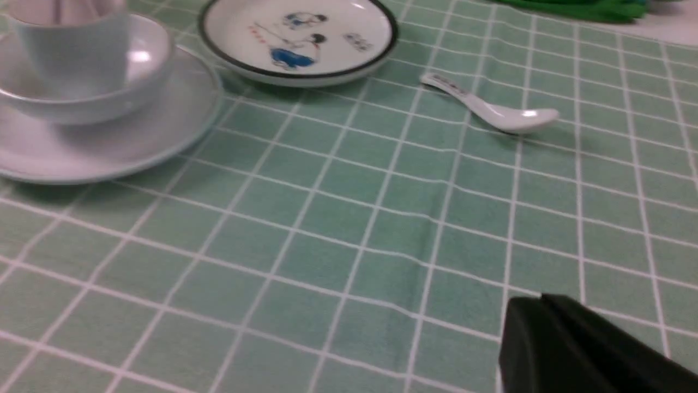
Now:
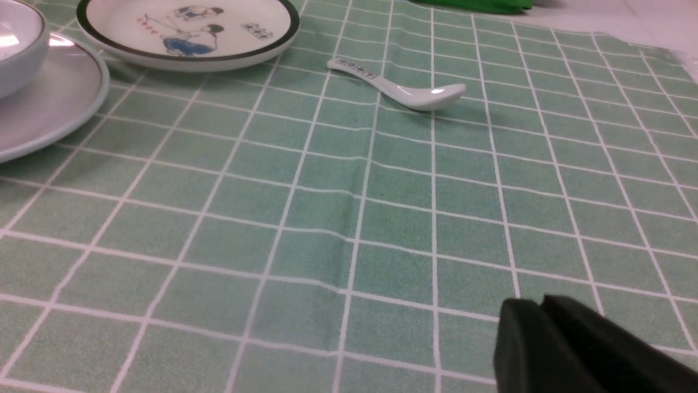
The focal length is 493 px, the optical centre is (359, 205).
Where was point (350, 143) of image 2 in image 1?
[434, 164]
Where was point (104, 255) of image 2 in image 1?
[209, 264]
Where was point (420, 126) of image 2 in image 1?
[506, 149]
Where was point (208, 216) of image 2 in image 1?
[298, 232]
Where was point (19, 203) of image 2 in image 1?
[141, 209]
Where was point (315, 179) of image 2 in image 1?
[398, 200]
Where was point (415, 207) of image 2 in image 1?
[492, 236]
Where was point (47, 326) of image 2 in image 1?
[163, 324]
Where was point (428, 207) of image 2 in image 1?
[505, 236]
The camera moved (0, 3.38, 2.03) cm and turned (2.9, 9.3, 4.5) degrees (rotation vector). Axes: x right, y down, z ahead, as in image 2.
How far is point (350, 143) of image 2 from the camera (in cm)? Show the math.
Match in image 1: (434, 164)
Lens distortion: small
With the camera's turn undone = (434, 164) rotated by (-2.9, -9.3, -4.5) degrees = (351, 187)
Disparity in y = 187 - 143 = 44 px
Pixels from centre = 187 - 205 = -18 px
Depth = (focal length × move down - pixels from centre × move ahead) / disparity = (493 × 3.38 - (-18) × 2.03) / 44 = (1666.34 - (-36.54)) / 44 = 1702.88 / 44 = 38.7 cm
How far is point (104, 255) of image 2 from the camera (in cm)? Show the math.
Match in image 1: (209, 264)
Lens distortion: small
With the camera's turn undone = (209, 264) rotated by (-2.9, -9.3, -4.5) degrees = (121, 310)
Disparity in y = 310 - 255 = 55 px
Pixels from centre = 310 - 205 = 105 px
Depth = (focal length × move down - pixels from centre × move ahead) / disparity = (493 × 3.38 - 105 × 2.03) / 55 = (1666.34 - 213.15) / 55 = 1453.19 / 55 = 26.4 cm
